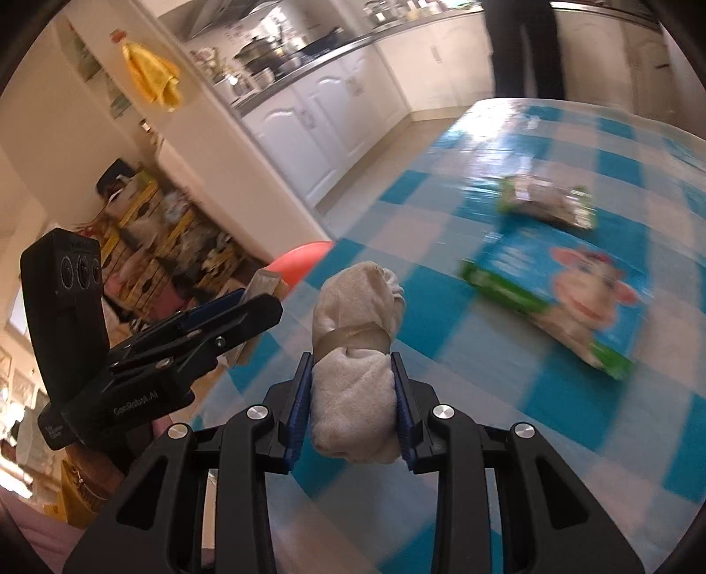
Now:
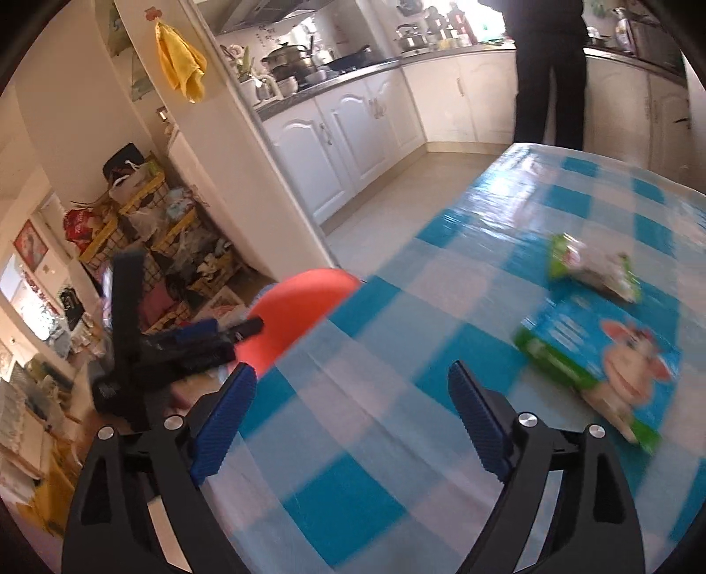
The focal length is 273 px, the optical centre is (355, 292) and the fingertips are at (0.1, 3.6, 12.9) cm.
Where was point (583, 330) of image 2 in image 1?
[530, 258]
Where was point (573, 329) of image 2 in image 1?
[519, 257]
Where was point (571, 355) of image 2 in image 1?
[516, 281]
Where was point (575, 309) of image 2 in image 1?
[521, 240]
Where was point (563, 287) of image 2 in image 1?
[510, 222]
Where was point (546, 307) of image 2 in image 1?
[491, 241]
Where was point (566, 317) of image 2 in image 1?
[510, 247]
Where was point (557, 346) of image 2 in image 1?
[500, 274]
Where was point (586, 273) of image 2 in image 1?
[529, 205]
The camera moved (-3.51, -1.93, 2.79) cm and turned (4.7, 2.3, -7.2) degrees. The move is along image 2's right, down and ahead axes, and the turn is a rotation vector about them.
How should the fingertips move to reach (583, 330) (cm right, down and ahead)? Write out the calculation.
In image 1: (530, 258)
Lens distortion: too large to triangulate
Depth by eye ≈ 12.3 cm
Right of the camera ≈ 14.2 cm
Down from the camera ≈ 2.4 cm
From the fingertips = (right, down, depth) - fingertips = (14.2, 2.4, 12.3) - (0.1, 3.6, 12.9) = (14.1, -1.2, -0.6) cm
Would the fingertips close on that exact spot? no
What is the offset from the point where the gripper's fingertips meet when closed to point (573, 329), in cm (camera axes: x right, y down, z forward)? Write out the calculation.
In image 1: (519, 257)
Lens distortion: too large to triangulate
Depth by eye ≈ 12.8 cm
Right of the camera ≈ 13.6 cm
Down from the camera ≈ 2.3 cm
From the fingertips = (right, down, depth) - fingertips = (13.6, 2.3, 12.8) - (0.1, 3.6, 12.9) = (13.5, -1.3, -0.1) cm
Would the fingertips close on that exact spot? no
